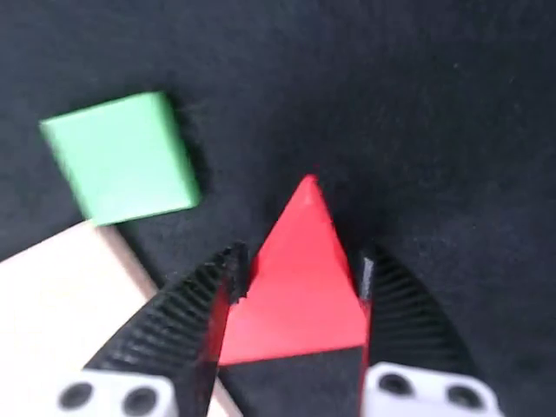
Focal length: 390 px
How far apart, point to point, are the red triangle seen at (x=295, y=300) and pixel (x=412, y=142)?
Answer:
0.060 meters
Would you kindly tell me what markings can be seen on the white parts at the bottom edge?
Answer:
Dark round spots
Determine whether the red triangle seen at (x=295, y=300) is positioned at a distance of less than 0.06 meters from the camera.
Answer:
No
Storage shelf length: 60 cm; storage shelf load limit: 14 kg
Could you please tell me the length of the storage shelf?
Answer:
60 cm
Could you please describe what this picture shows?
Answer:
A gripper's two black fingers are on either side of a red triangular block on a dark surface, with a green block and a pale object to the left.
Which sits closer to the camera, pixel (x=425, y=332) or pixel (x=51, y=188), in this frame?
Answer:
Pixel (x=425, y=332)
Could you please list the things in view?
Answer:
Red triangular block, green block, pale flat-sided object, gripper fingers
